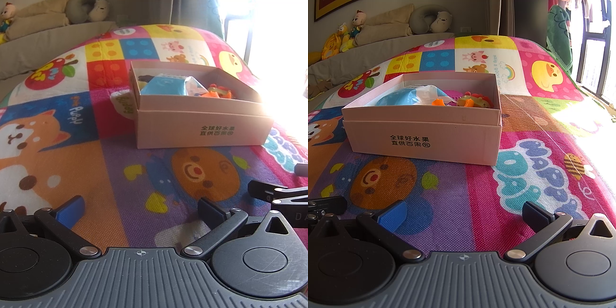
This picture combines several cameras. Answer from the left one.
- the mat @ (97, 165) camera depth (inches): 7.3
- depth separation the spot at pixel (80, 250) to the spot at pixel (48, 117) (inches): 8.1
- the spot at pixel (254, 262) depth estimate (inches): 1.9
